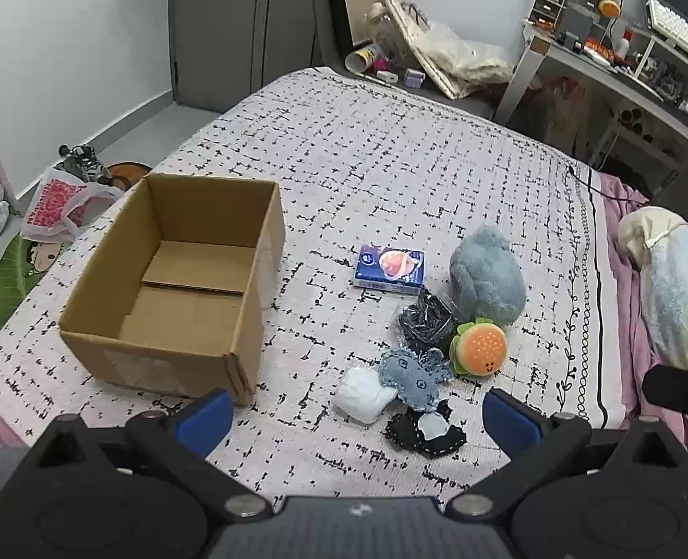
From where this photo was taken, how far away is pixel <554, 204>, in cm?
57.1 centimetres
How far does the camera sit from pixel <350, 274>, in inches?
17.2 inches
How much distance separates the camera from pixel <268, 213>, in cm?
34.4 centimetres
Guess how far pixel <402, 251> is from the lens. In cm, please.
43.2 centimetres
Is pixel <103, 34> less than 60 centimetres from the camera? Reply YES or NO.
NO
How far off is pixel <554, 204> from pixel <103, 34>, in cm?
156.0 centimetres
